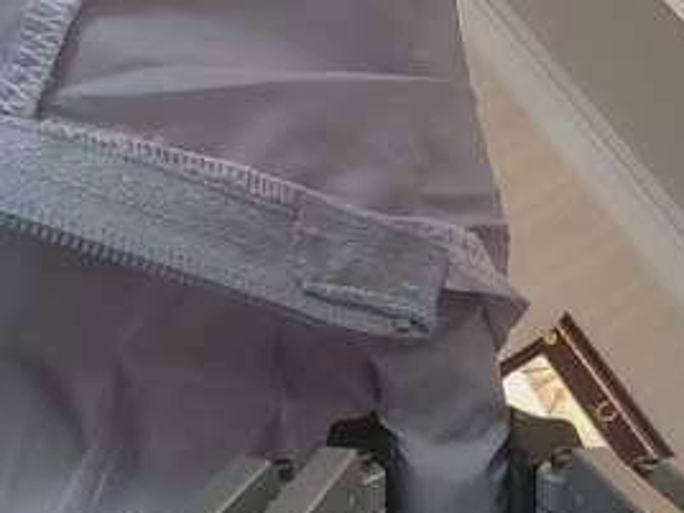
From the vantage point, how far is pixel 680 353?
366.8 centimetres

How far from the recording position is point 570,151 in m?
4.051

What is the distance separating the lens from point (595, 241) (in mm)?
3885

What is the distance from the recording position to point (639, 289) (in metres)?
3.784
